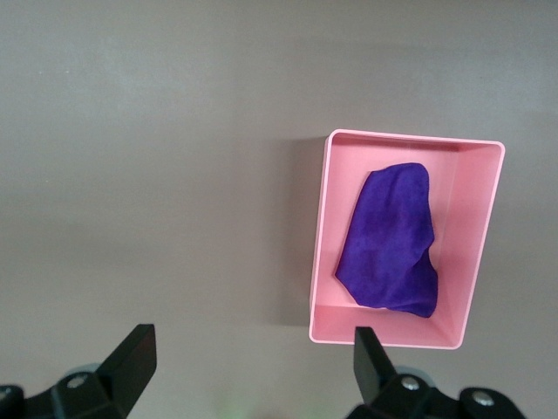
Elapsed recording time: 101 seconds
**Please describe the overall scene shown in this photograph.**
A purple cloth lies inside a pink rectangular bin on a plain grey surface. Two black gripper fingers are visible along the lower edge of the view.

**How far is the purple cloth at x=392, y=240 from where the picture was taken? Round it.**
About 56 centimeters.

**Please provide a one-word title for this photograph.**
Cloth

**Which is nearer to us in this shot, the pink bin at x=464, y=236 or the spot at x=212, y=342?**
The pink bin at x=464, y=236.

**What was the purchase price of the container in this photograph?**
The photograph cannot show this.

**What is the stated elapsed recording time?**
101 seconds

